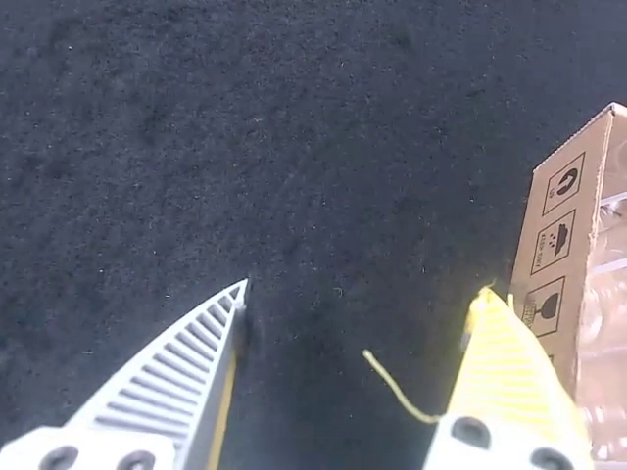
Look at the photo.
1. Please report the distance between the lens and pixel [578, 119]. Roughly is fine.
Around 24 cm.
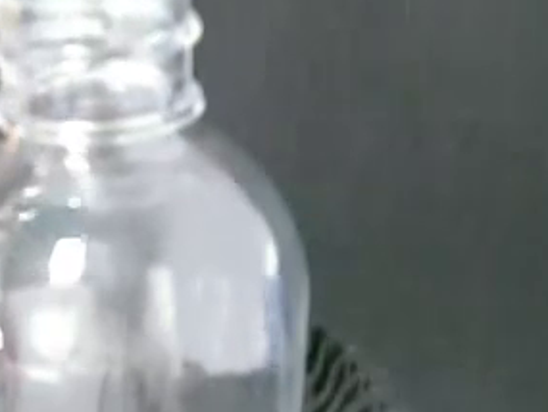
2. Please report the distance between the lens and pixel [479, 247]. Roughly is fine.
Around 21 cm.
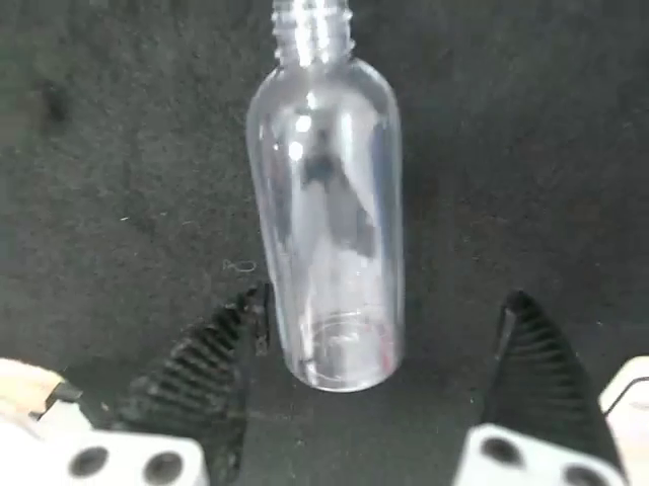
3. Please report the distance between the lens and pixel [125, 151]. Roughly is fine.
Around 15 cm.
